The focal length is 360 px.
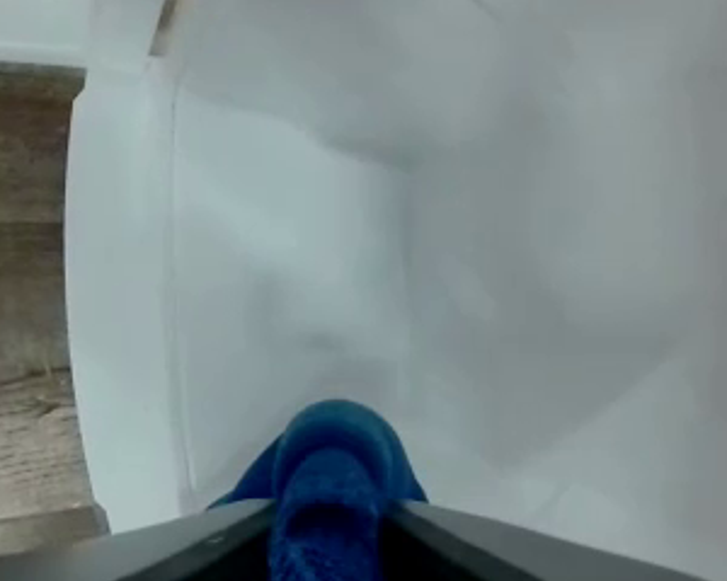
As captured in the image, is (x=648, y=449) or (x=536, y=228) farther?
(x=536, y=228)

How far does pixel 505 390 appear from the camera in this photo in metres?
0.199

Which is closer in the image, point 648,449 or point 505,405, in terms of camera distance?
point 648,449

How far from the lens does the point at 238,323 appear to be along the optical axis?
198mm

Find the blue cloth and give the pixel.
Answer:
[338, 480]

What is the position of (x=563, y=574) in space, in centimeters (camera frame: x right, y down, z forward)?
(4.0, 5.5, 5.5)

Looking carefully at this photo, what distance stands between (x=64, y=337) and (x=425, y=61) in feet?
0.846

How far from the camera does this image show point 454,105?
0.185 meters

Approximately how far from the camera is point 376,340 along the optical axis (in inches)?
9.46

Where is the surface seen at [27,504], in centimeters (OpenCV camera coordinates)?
(-22.4, 14.1, 16.6)

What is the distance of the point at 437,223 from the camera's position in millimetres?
231

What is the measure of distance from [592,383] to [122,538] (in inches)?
7.76

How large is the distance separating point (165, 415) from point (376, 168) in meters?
0.201

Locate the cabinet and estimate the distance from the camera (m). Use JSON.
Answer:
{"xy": [660, 190], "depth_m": 0.139}

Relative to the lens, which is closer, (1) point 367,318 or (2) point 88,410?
(2) point 88,410

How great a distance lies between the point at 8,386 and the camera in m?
0.167

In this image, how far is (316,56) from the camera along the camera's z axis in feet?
0.508

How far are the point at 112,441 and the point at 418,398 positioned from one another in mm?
191

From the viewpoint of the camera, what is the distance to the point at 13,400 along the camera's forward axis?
0.550ft
